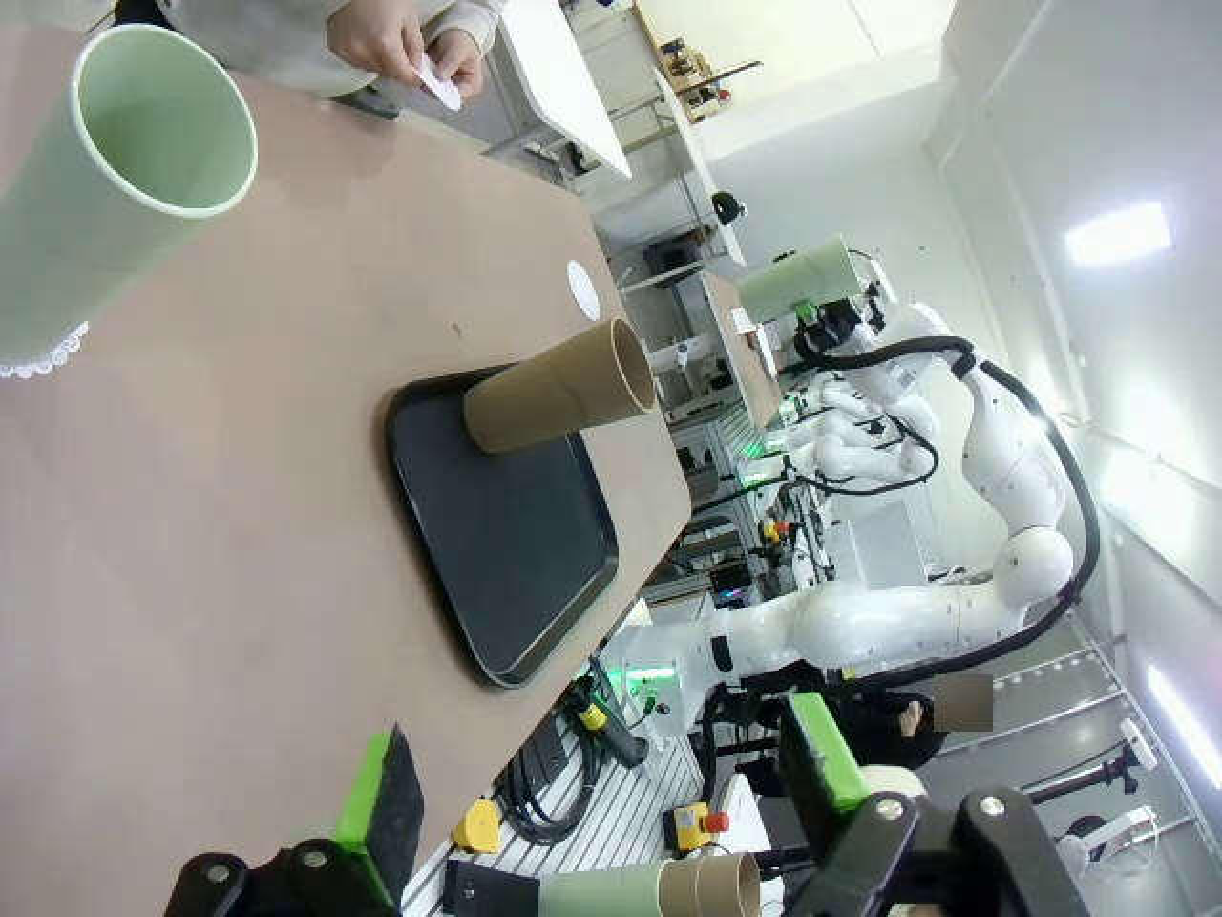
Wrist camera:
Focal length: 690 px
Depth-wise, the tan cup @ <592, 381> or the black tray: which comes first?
tan cup
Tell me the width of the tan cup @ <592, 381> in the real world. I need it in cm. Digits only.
7.1
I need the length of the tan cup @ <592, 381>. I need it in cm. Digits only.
16.9
